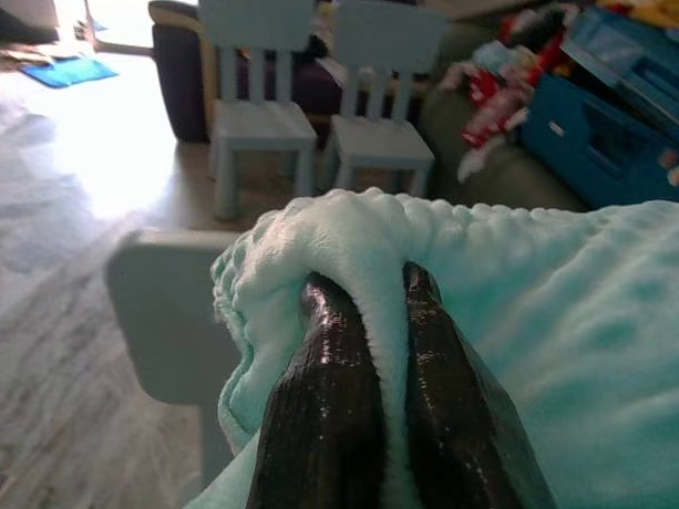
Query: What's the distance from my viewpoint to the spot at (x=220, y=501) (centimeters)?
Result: about 7 centimeters
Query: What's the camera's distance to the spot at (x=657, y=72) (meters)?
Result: about 0.81 meters
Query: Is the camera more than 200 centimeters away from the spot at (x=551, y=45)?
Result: no
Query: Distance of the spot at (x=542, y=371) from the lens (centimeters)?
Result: about 10 centimeters
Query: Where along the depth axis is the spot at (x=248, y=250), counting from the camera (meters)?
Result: about 0.12 meters
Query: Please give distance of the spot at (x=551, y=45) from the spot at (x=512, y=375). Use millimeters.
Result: about 1214 millimeters
